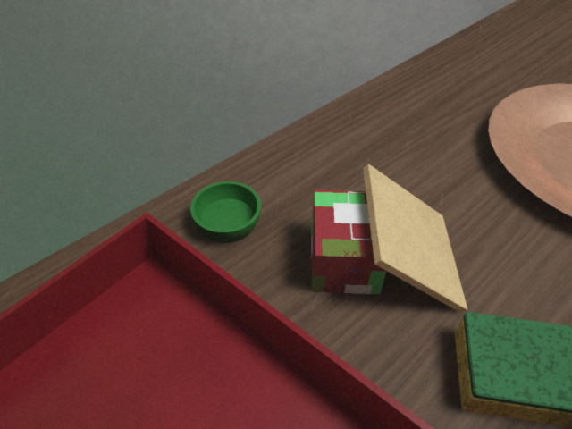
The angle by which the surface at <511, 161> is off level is 17°.
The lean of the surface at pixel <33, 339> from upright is 1°.
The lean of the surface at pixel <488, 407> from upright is 0°.
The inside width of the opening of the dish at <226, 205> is 5.3 cm.
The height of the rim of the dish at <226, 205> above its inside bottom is 1.6 cm.
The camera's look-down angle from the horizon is 48°.
